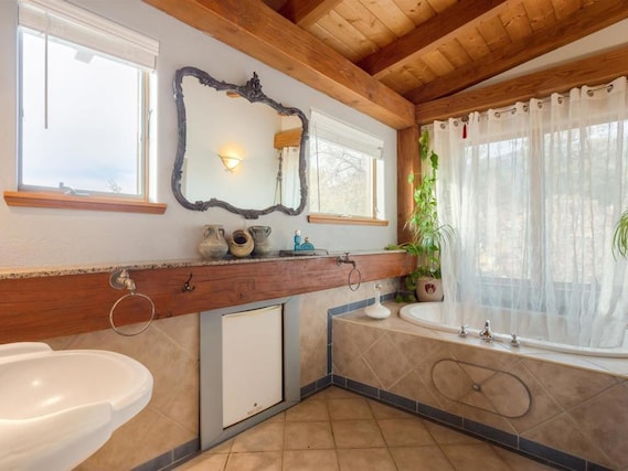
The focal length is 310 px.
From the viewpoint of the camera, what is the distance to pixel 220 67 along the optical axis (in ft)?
5.75

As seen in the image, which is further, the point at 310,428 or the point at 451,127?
the point at 451,127

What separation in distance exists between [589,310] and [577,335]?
207mm

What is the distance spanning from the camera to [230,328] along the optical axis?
1774 mm

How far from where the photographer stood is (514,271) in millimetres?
2506

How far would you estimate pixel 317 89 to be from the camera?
7.66 feet

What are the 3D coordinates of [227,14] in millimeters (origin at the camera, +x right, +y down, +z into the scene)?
(-435, -1117, 1579)

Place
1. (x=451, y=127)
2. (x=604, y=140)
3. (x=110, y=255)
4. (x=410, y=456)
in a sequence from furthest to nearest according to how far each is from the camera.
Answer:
(x=451, y=127), (x=604, y=140), (x=410, y=456), (x=110, y=255)

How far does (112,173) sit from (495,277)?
2787 mm

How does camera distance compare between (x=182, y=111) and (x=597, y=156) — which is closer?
(x=182, y=111)

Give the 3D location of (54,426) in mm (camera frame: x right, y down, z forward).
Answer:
(-442, 326, 535)

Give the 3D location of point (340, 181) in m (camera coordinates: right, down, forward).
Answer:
(0.23, -0.46, 2.63)

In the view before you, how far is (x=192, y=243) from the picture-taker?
1630 millimetres

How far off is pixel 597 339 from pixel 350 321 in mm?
1675

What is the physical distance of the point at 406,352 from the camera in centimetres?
202

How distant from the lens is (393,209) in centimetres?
316

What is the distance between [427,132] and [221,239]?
239 cm

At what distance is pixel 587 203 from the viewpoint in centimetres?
218

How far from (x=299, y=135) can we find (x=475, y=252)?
178 centimetres

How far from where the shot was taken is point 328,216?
7.91ft

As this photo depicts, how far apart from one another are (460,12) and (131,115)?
7.18ft

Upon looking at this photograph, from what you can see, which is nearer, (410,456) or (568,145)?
(410,456)

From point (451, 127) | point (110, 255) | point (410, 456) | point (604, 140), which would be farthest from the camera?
point (451, 127)
